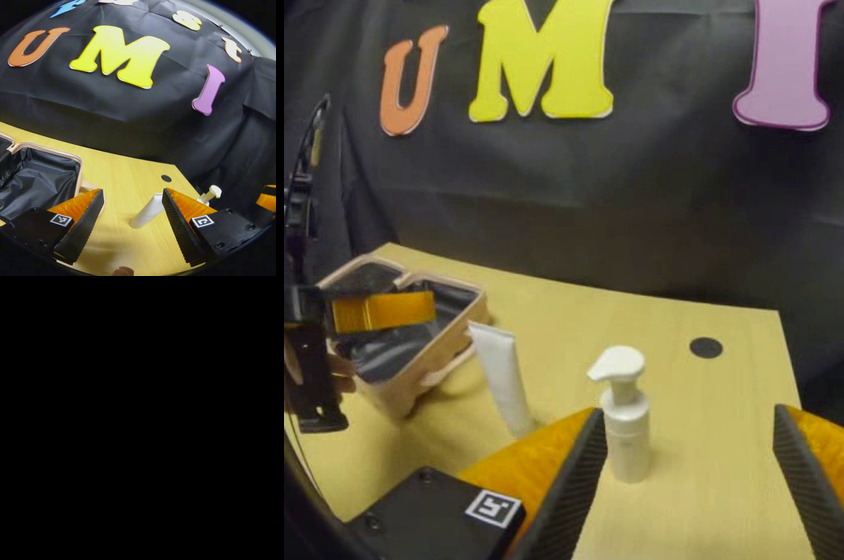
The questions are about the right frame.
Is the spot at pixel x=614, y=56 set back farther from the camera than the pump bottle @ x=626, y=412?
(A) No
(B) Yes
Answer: (B) Yes
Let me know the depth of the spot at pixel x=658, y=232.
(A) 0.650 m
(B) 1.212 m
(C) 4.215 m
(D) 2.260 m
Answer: (A) 0.650 m
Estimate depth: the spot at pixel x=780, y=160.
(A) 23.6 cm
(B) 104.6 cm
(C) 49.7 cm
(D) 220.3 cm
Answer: (C) 49.7 cm
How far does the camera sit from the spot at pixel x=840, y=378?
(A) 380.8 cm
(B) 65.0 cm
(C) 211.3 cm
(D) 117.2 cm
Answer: (B) 65.0 cm
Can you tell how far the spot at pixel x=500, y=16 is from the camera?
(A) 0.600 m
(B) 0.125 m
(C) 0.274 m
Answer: (A) 0.600 m
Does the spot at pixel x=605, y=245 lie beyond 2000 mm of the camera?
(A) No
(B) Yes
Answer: (A) No
